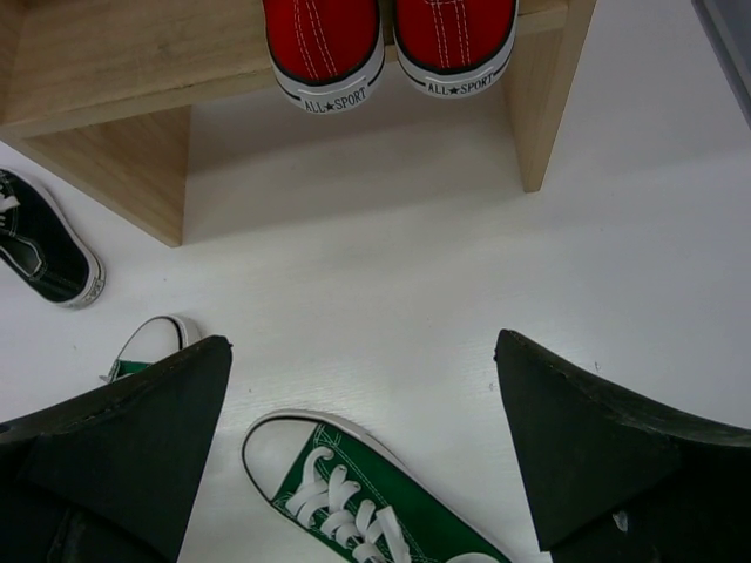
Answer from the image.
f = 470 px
Getting the shelf board located at x=97, y=61 to the red shoe located at x=324, y=41 means moving it which way on screen, right or left?
Answer:
right
Given that the shelf board located at x=97, y=61 won't move, must the green shoe located at x=317, y=466 go left or right to reach it?
Answer:
left
The green shoe located at x=317, y=466 stays put while the red shoe located at x=324, y=41 is moved to it. Is that move closer to the camera or farther from the camera?
Answer:
farther
